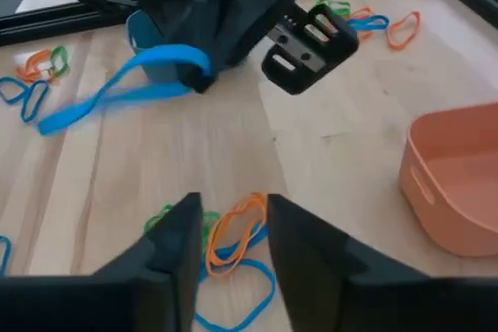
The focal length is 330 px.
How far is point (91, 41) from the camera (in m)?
0.522
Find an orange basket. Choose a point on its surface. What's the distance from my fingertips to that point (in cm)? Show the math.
Where the fingertips would meet: pixel (235, 206), depth ~ 10.9 cm
Orange basket: pixel (463, 173), depth ~ 27.6 cm
Ahead = object depth - fingertip depth = 27.6 - 10.9 = 16.7 cm
Right of the fingertips ~ 20.9 cm
Down from the fingertips ~ 0.1 cm
Straight-line distance = sqrt(ahead**2 + right**2 + down**2) = sqrt(16.7**2 + 20.9**2 + 0.1**2) = 26.8 cm
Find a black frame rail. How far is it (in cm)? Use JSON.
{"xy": [99, 10], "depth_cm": 53.4}
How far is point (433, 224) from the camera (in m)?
0.235
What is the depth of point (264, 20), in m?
0.175
